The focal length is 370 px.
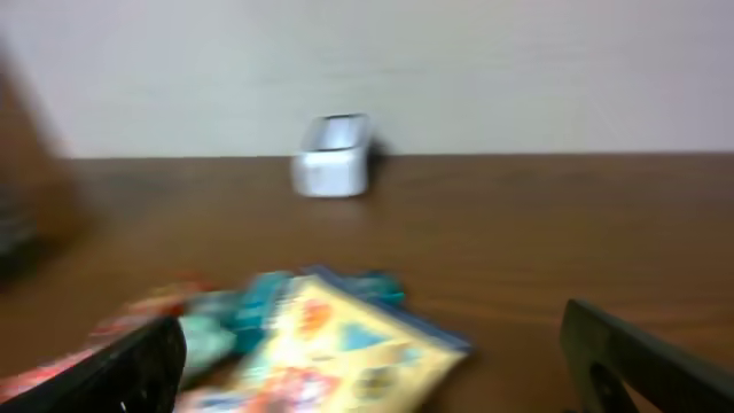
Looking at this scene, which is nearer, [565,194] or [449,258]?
[449,258]

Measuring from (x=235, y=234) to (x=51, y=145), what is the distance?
0.732 meters

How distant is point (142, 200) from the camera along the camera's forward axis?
2.061ft

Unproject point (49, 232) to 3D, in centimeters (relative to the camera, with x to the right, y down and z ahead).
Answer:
(-49.2, 4.3, 57.7)

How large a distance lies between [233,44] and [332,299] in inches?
21.29

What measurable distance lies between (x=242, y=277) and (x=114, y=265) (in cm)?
19.4

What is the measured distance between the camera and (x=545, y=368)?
0.856 feet

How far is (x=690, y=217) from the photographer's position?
1.236ft

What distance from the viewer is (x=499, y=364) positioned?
0.270m

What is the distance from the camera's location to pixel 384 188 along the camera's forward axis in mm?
534

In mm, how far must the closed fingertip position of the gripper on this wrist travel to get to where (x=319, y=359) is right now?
155

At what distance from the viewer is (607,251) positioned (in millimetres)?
353

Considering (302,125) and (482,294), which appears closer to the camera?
(482,294)

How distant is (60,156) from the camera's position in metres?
0.907

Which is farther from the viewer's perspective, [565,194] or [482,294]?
[565,194]

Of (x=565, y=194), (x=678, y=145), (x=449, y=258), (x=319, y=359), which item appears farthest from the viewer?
(x=678, y=145)

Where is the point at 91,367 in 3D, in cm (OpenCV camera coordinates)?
(-5.0, 3.0, 6.7)

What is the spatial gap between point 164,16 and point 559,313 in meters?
0.745

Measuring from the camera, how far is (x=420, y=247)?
1.326 ft

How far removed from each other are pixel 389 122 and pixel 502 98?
0.579 feet

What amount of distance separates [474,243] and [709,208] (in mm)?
247

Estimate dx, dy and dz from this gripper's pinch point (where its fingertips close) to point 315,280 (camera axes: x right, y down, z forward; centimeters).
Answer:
(-3.7, 2.4, 19.4)

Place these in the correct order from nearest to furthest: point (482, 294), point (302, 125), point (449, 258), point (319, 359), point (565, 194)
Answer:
1. point (319, 359)
2. point (482, 294)
3. point (449, 258)
4. point (565, 194)
5. point (302, 125)

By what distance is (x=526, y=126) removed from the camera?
1.786 feet

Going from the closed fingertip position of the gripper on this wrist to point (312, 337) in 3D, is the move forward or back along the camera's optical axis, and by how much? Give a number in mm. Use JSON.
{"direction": "forward", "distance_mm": 155}

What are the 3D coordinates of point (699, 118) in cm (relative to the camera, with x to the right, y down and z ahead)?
(42.9, -11.0, 47.2)

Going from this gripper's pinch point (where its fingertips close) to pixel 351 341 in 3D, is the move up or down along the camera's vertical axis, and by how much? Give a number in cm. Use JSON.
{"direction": "down", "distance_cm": 5.1}
